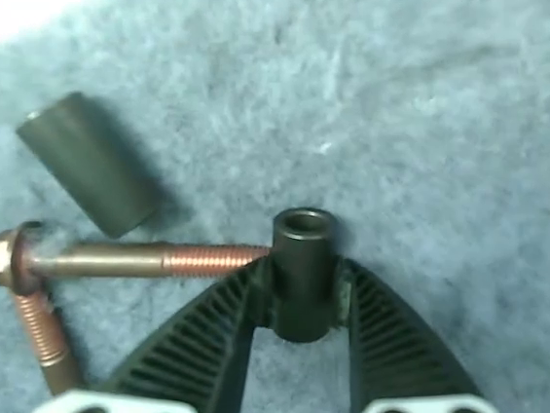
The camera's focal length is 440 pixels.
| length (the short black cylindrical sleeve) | 4 centimeters |
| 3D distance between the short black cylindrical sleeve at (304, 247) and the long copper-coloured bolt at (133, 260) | 5 centimeters |
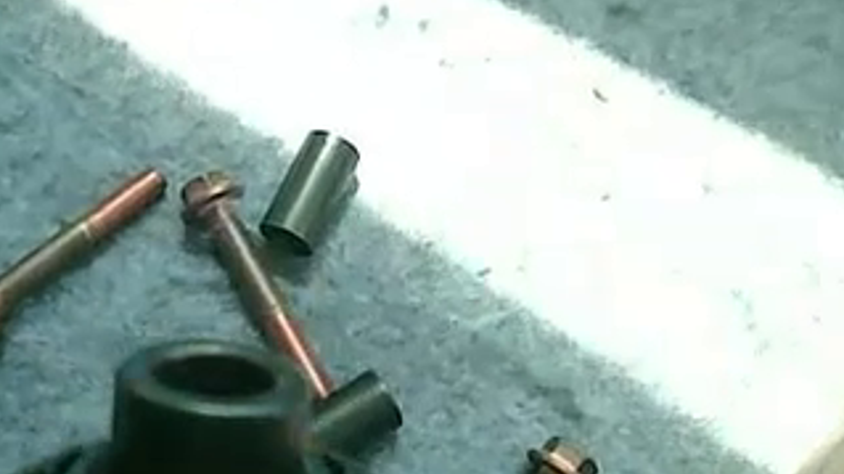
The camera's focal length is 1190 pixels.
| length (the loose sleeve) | 4 centimeters |
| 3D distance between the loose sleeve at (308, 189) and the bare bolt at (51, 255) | 8 centimeters |
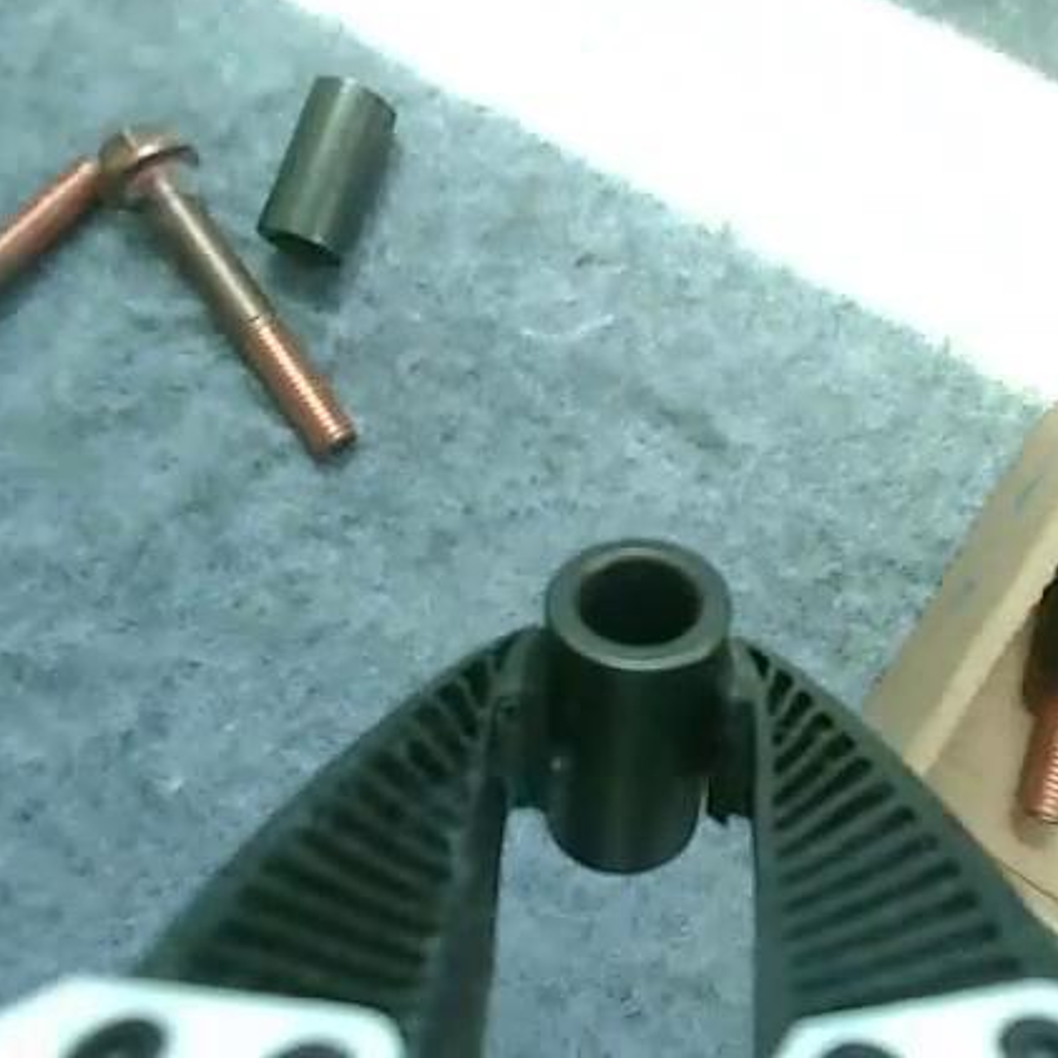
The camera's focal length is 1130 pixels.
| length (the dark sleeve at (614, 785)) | 4 centimeters |
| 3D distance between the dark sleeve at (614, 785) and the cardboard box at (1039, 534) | 10 centimeters |
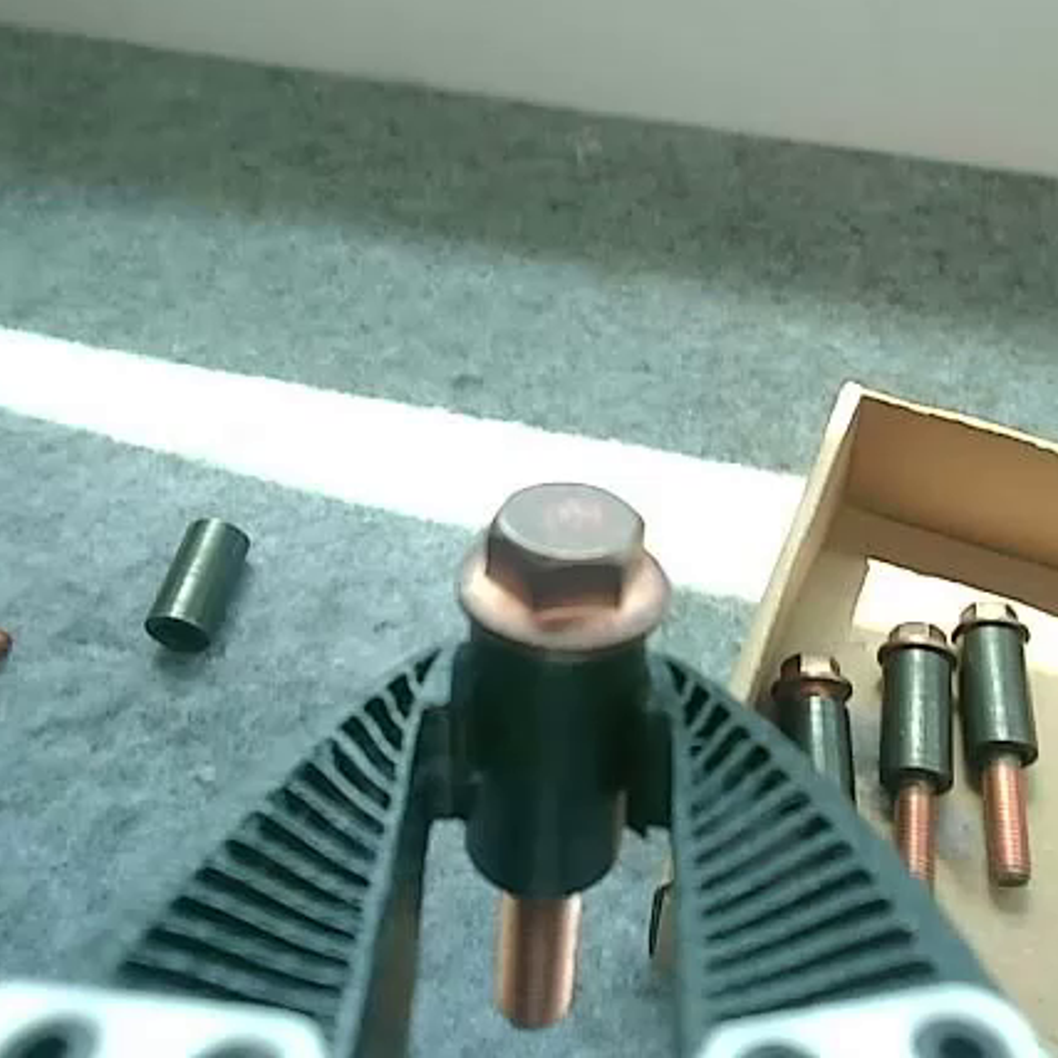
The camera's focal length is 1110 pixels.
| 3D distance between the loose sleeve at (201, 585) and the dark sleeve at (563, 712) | 22 centimeters |
